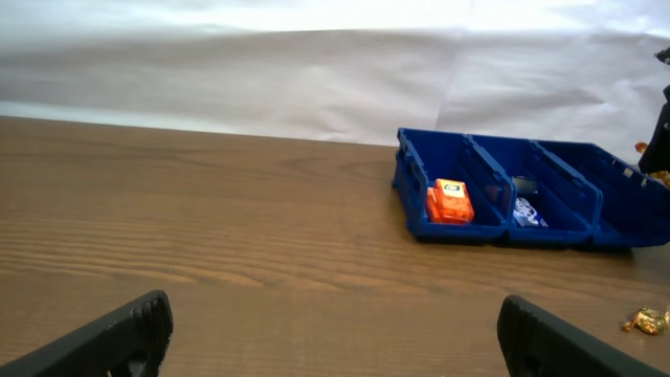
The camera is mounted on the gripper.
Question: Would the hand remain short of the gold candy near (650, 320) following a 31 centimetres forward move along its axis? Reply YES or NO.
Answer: NO.

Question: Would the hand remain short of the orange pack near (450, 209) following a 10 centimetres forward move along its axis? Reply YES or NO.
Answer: YES.

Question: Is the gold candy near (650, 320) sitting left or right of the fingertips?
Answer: Right.

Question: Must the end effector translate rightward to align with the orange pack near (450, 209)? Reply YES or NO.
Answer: YES.

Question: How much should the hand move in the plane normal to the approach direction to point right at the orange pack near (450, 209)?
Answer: 12.3 centimetres to the right, then 11.9 centimetres down.

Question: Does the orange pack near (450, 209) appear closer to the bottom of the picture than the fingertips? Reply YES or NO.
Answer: NO.

